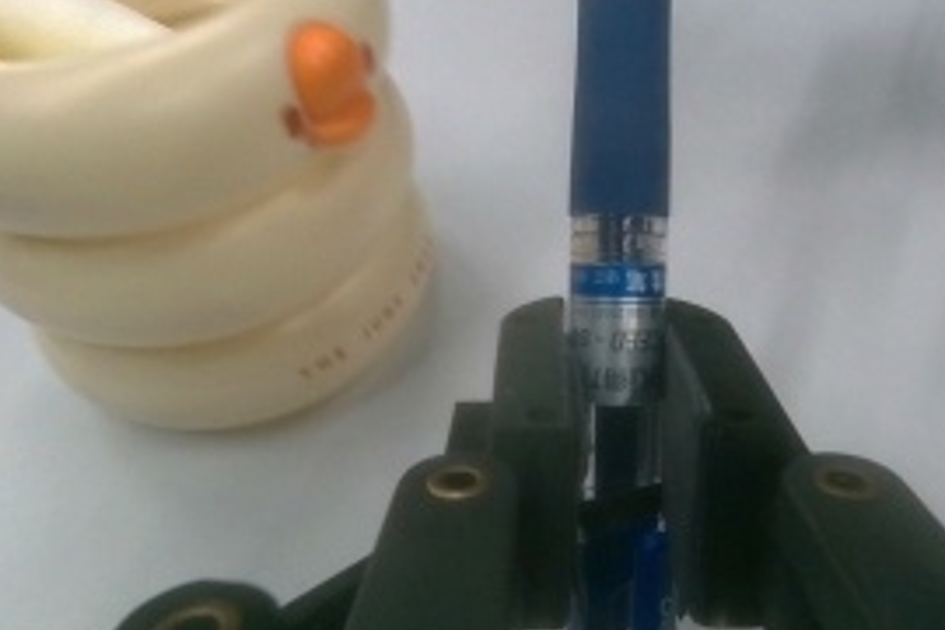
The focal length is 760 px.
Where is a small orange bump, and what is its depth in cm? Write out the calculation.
Location: (330, 64)
Opposite edges: (329, 26), (329, 145)
Span in pixels = 145 - 26 = 119 px
Real span ≈ 2.1 cm
Depth = focal length · real span / span in pixels = 760 · 2.1 / 119 = 13.4 cm
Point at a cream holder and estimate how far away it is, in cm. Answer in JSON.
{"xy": [166, 176], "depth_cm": 12.9}
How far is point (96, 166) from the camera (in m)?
0.124
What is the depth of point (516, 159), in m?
0.259
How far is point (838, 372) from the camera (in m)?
0.200
